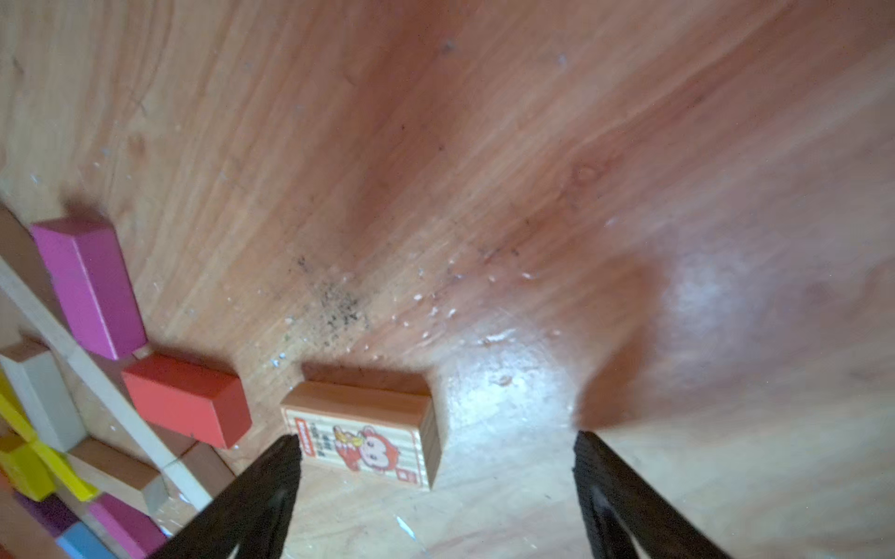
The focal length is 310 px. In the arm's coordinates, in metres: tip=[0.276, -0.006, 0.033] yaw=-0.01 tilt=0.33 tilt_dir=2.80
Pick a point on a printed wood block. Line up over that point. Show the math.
Printed wood block: pixel (361, 429)
Spot straight below the gripper: (459, 400)
Gap right in the picture ≈ -0.033 m
Gap up in the picture ≈ -0.010 m
Picture right, in the arm's axes = (cos(yaw), sin(yaw)) = (cos(-0.01), sin(-0.01)) = (1.000, -0.010)
Picture up, in the arm's axes = (-sin(yaw), cos(yaw)) = (0.010, 1.000)
Move = gap right · picture right + gap up · picture up = -0.033 · (1.000, -0.010) + (-0.010) · (0.010, 1.000) = (-0.033, -0.010) m
New position = tip + move = (0.276, -0.006) + (-0.033, -0.010) = (0.243, -0.016) m
Length of the move = √((-0.033)² + (-0.010)²) = 0.034 m
Already lined up (within 0.02 m)? 0.034 ≥ 0.02, so no
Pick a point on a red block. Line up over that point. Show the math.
Red block: pixel (191, 398)
Spot straight below the gripper: (459, 400)
Gap right in the picture ≈ -0.123 m
Gap up in the picture ≈ -0.021 m
Picture right, in the arm's axes = (cos(yaw), sin(yaw)) = (cos(-0.01), sin(-0.01)) = (1.000, -0.010)
Picture up, in the arm's axes = (-sin(yaw), cos(yaw)) = (0.010, 1.000)
Move = gap right · picture right + gap up · picture up = -0.123 · (1.000, -0.010) + (-0.021) · (0.010, 1.000) = (-0.123, -0.020) m
New position = tip + move = (0.276, -0.006) + (-0.123, -0.020) = (0.153, -0.026) m
Length of the move = √((-0.123)² + (-0.020)²) = 0.125 m
Already lined up (within 0.02 m)? 0.125 ≥ 0.02, so no
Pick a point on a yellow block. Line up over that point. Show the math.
Yellow block: pixel (82, 490)
Spot straight below the gripper: (459, 400)
Gap right in the picture ≈ -0.292 m
Gap up in the picture ≈ -0.154 m
Picture right, in the arm's axes = (cos(yaw), sin(yaw)) = (cos(-0.01), sin(-0.01)) = (1.000, -0.010)
Picture up, in the arm's axes = (-sin(yaw), cos(yaw)) = (0.010, 1.000)
Move = gap right · picture right + gap up · picture up = -0.292 · (1.000, -0.010) + (-0.154) · (0.010, 1.000) = (-0.294, -0.151) m
New position = tip + move = (0.276, -0.006) + (-0.294, -0.151) = (-0.018, -0.157) m
Length of the move = √((-0.294)² + (-0.151)²) = 0.331 m
Already lined up (within 0.02 m)? 0.331 ≥ 0.02, so no
